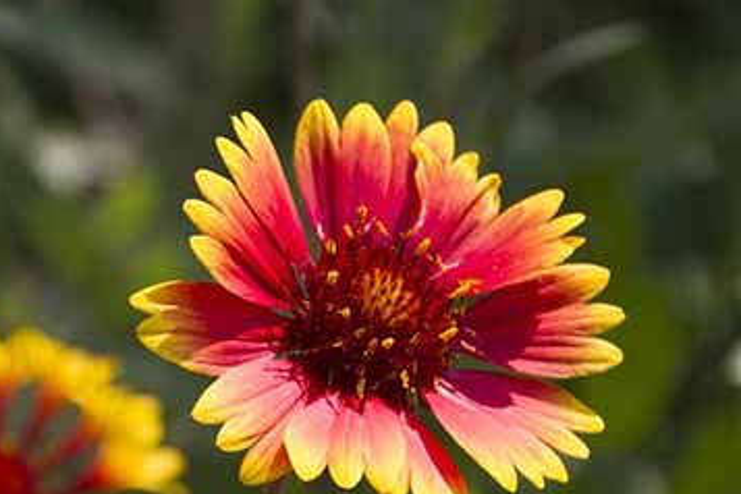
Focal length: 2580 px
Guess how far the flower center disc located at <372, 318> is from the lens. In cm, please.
The flower center disc located at <372, 318> sits about 33.4 cm away.
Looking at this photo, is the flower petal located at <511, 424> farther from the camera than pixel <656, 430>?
no
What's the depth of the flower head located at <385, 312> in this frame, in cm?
Roughly 33.5 cm.
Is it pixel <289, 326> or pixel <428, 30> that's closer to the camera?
Pixel <289, 326> is closer to the camera.
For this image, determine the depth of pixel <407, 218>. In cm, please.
33.4 cm from the camera.
